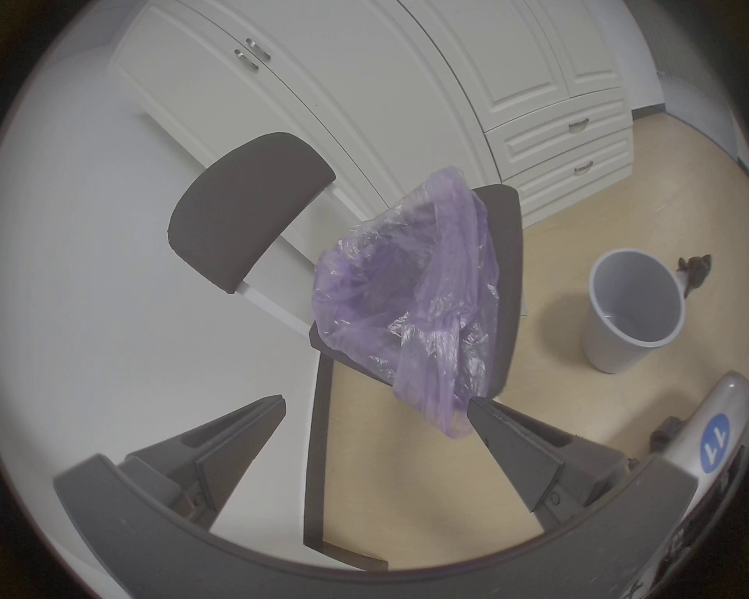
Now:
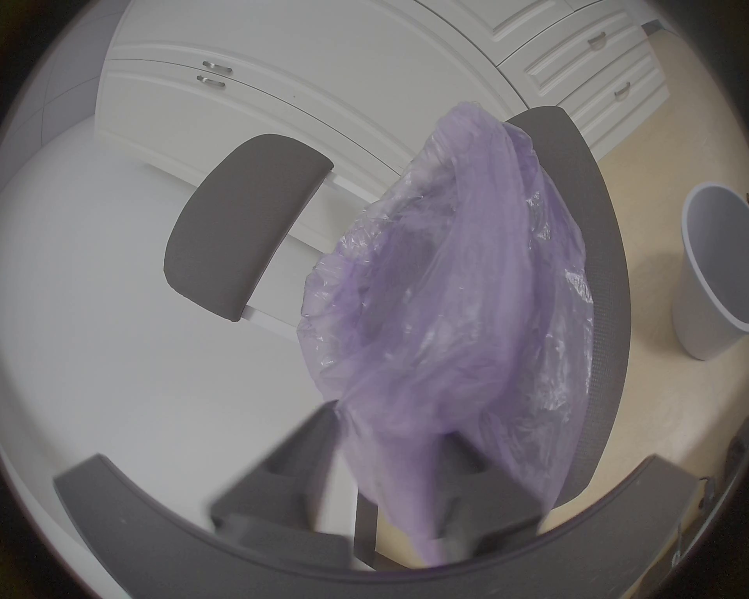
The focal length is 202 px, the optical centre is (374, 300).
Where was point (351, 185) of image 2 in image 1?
[346, 199]
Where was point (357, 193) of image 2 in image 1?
[349, 206]
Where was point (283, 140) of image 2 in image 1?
[299, 144]
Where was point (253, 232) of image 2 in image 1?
[262, 218]
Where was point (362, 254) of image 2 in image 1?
[354, 257]
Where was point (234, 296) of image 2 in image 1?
[234, 269]
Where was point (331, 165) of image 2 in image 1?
[334, 177]
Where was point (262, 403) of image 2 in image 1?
[218, 384]
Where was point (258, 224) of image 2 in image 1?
[267, 212]
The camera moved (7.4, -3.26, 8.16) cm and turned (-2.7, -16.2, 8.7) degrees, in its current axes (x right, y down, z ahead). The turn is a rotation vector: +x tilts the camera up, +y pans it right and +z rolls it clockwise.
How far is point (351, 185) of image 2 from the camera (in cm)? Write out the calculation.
Same point in image 1: (346, 199)
Lens distortion: too large to triangulate
Depth ≈ 41.7 cm
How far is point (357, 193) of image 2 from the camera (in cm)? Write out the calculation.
Same point in image 1: (349, 206)
Lens distortion: too large to triangulate
Depth ≈ 42.3 cm
